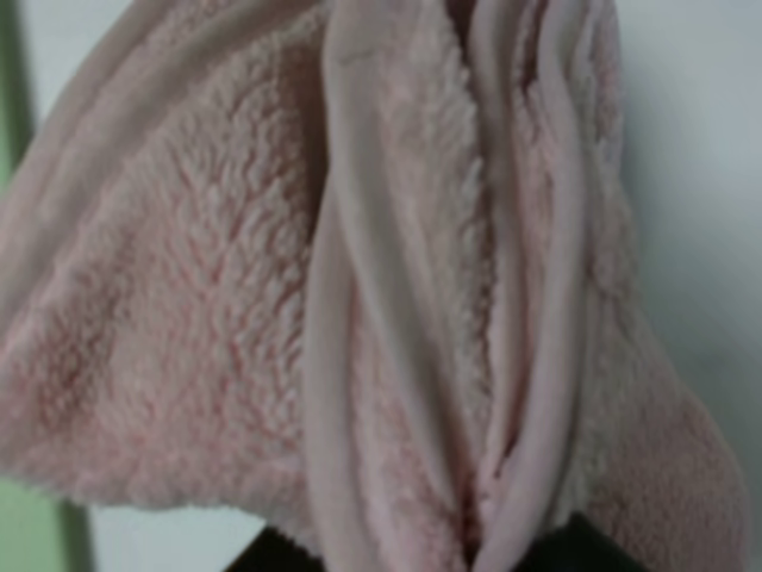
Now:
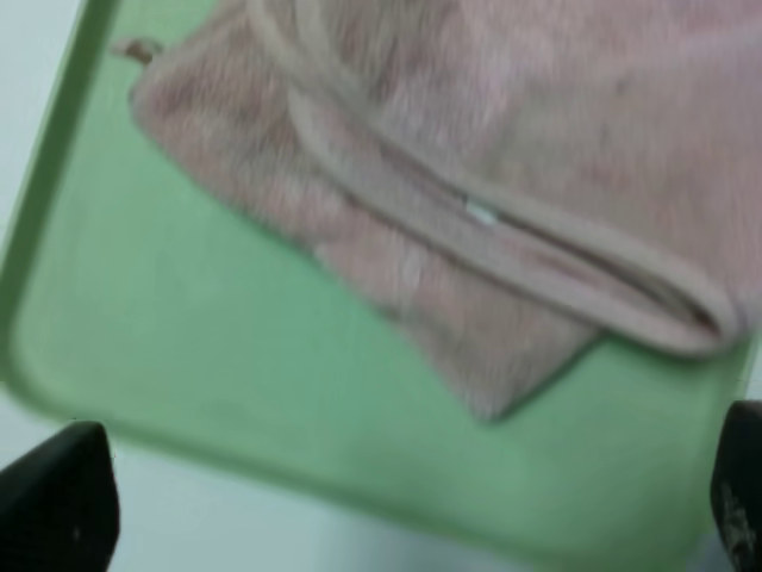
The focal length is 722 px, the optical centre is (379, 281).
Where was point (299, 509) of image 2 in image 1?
out of view
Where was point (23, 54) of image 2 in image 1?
out of view
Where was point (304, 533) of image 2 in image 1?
out of view
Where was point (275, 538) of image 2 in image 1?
out of view
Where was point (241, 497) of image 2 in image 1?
out of view
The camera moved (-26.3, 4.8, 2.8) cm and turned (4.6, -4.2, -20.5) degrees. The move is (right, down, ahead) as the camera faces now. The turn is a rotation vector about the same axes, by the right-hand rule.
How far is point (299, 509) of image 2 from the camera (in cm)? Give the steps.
Same point in image 1: out of view, so can't triangulate
Estimated depth ≈ 26.2 cm
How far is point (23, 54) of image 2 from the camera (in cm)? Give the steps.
Same point in image 1: out of view, so can't triangulate
Estimated depth ≈ 27.6 cm
